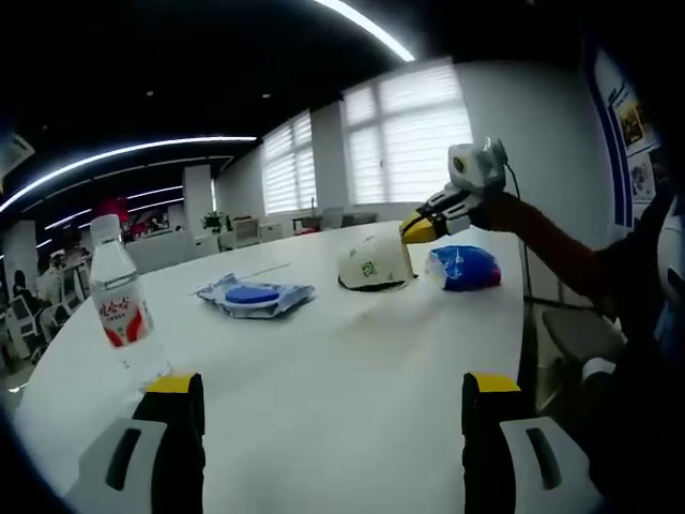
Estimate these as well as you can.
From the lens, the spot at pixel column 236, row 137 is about 3.719 m away.
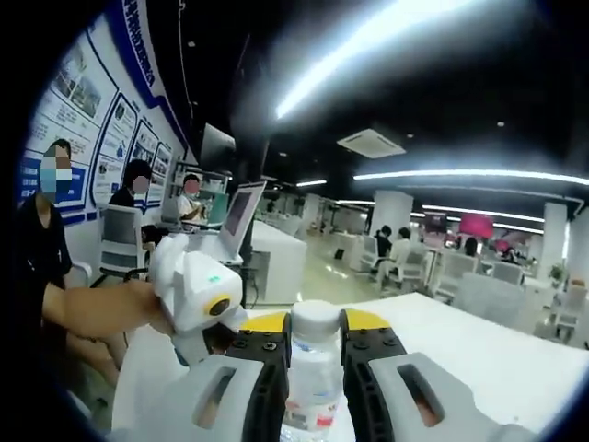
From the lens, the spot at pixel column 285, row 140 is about 4.084 m away.
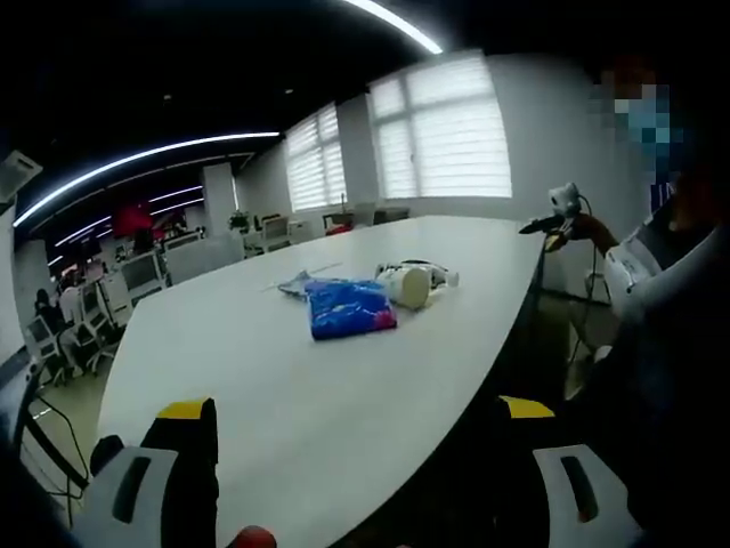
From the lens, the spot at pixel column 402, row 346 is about 0.330 m away.
